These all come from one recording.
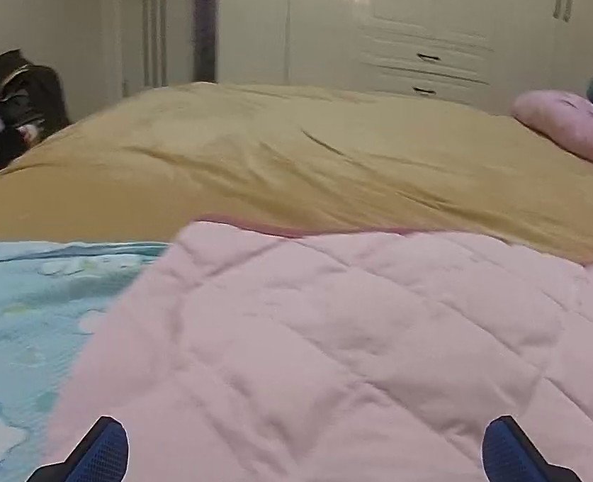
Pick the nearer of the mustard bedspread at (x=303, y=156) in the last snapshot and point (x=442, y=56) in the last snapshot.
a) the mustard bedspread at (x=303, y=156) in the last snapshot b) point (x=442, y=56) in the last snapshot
a) the mustard bedspread at (x=303, y=156) in the last snapshot
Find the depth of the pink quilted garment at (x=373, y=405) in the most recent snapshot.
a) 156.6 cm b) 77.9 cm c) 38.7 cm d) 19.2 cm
d) 19.2 cm
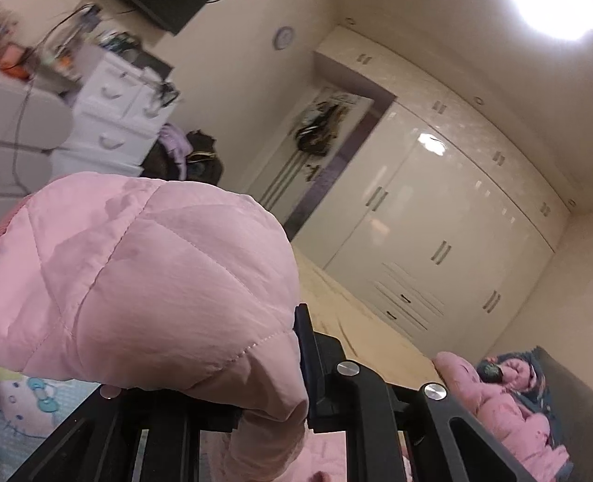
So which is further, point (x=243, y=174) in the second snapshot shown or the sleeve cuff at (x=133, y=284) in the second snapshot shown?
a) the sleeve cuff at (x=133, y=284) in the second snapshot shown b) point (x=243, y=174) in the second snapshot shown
b) point (x=243, y=174) in the second snapshot shown
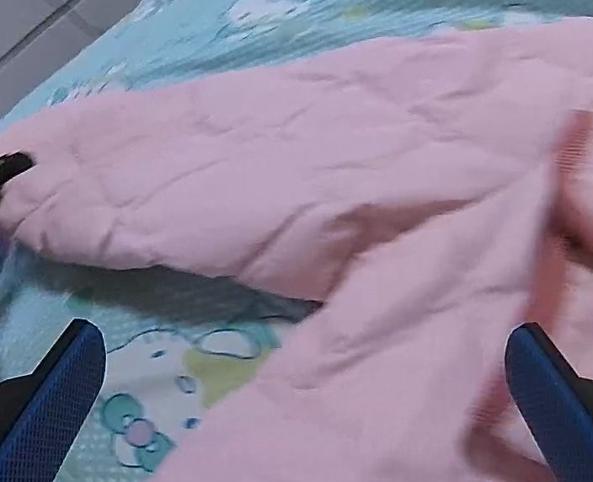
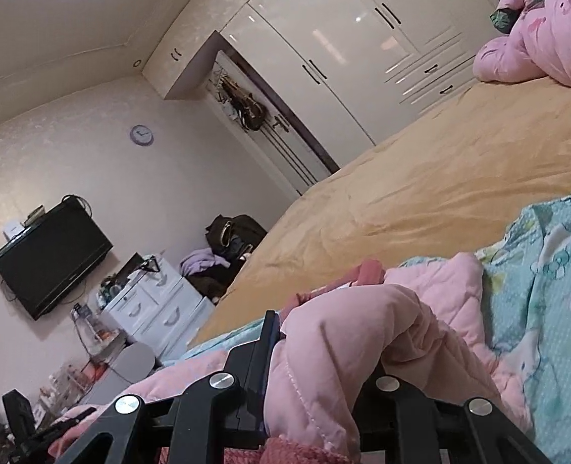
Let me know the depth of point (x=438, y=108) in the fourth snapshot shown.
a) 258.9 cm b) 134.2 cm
b) 134.2 cm
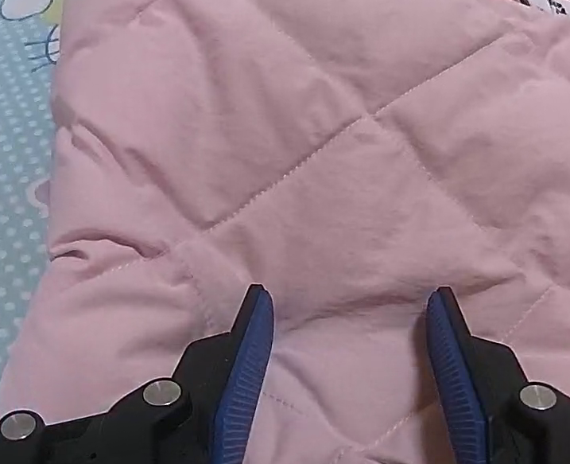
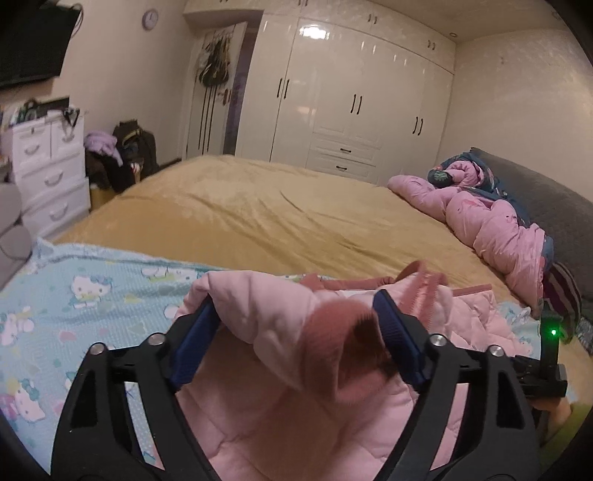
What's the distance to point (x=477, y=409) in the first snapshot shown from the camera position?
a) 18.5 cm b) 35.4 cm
a) 18.5 cm
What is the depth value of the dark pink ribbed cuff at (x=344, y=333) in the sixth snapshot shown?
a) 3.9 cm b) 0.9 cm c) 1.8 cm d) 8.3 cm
d) 8.3 cm
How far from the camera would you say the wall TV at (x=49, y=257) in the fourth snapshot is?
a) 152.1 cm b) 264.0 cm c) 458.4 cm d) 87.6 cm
a) 152.1 cm
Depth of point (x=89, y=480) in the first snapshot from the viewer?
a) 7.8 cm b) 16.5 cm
a) 7.8 cm
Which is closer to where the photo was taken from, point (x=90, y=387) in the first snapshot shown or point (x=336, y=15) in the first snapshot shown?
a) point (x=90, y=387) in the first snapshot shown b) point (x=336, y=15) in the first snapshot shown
a) point (x=90, y=387) in the first snapshot shown
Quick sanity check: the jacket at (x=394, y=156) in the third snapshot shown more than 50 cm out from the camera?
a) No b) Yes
a) No
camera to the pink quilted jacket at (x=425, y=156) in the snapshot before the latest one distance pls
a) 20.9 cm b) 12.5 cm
b) 12.5 cm
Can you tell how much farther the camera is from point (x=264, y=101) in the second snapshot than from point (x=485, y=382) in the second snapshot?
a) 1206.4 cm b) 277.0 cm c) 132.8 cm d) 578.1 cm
c) 132.8 cm
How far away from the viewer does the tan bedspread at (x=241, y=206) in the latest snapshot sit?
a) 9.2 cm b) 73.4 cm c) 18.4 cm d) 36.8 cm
b) 73.4 cm
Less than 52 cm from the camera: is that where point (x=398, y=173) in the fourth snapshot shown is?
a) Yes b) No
b) No
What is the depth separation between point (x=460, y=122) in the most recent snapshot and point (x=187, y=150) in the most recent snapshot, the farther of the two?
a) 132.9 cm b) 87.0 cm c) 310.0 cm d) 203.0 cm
b) 87.0 cm
